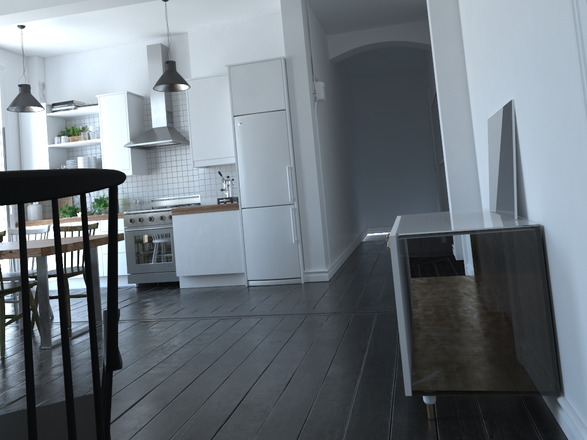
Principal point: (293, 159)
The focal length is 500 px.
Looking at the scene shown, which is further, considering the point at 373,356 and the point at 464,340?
the point at 464,340

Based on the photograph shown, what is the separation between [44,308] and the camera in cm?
357

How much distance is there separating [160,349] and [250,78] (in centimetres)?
302

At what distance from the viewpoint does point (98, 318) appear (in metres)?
4.14

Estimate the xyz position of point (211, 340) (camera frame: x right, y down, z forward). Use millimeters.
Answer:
(-549, 1211, 3390)

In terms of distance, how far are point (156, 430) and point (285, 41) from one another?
4.11 metres

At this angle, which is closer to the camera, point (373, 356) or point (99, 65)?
point (373, 356)

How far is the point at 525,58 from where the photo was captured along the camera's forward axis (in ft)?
6.11

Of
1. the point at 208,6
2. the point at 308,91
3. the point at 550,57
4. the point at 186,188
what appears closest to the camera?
the point at 550,57

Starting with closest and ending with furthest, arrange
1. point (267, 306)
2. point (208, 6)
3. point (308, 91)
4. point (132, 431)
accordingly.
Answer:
point (132, 431) → point (267, 306) → point (308, 91) → point (208, 6)

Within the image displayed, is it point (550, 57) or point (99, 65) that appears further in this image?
point (99, 65)

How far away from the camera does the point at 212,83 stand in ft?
19.1

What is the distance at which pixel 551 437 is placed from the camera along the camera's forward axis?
69.2 inches

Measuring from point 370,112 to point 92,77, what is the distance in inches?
208

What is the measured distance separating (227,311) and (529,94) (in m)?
3.14

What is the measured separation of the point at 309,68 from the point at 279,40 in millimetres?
804

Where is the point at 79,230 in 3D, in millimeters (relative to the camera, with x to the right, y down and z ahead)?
(-1964, 644, 4630)

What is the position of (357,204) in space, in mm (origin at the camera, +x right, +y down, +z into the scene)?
(1106, 778, 8732)

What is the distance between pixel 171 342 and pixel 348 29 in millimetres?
4913

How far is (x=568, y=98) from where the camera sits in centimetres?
142

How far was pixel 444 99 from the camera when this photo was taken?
358 cm

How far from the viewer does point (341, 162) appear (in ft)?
23.8

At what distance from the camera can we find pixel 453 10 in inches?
141
